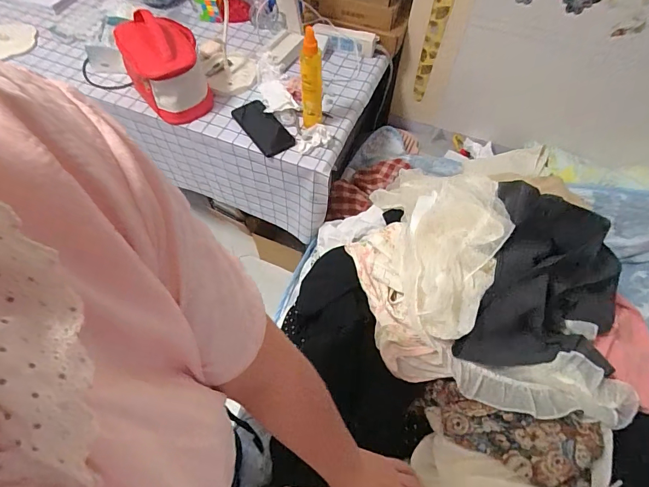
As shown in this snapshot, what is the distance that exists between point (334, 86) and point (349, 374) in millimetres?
656

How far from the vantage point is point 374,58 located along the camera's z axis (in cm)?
97.8

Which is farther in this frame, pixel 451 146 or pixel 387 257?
pixel 451 146

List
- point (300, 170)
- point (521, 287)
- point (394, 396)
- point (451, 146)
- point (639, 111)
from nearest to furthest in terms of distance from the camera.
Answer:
point (521, 287), point (394, 396), point (300, 170), point (639, 111), point (451, 146)

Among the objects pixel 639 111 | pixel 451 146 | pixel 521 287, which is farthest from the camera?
pixel 451 146

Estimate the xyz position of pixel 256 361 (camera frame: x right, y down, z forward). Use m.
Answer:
(-0.056, 0.098, 0.323)

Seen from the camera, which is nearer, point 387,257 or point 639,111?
point 387,257

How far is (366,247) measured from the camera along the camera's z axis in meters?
0.728

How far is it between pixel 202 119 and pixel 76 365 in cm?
80.3

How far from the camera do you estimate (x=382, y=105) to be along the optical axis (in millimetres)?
1171

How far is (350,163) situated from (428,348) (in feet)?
2.056

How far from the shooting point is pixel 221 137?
2.777ft

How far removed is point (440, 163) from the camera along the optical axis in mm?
1074

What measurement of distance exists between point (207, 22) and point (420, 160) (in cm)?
68.0

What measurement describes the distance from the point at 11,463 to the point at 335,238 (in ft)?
2.529

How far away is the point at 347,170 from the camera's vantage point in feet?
3.577

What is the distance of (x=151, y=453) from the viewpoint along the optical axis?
201mm

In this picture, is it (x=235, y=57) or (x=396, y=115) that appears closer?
(x=235, y=57)

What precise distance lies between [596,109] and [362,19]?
63.1 cm

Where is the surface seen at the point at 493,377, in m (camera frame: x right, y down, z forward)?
(0.256, 0.202, 0.589)

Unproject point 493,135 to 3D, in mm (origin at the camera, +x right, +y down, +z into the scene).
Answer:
(484, -309, 1115)

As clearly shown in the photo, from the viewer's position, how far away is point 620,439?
724 millimetres

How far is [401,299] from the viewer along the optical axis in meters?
0.629
